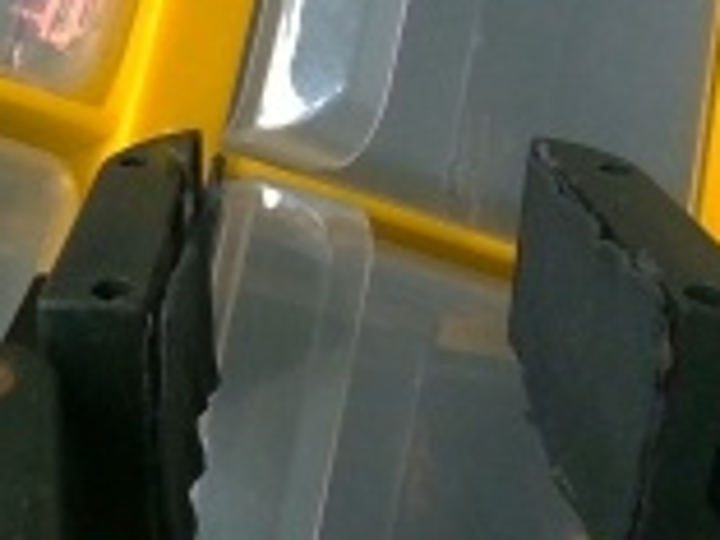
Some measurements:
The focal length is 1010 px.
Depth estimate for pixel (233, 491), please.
about 92 mm
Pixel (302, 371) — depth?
about 95 mm
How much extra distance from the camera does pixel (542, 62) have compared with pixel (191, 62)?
about 25 mm
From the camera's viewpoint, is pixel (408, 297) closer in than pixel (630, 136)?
yes
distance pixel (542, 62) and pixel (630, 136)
about 21 mm
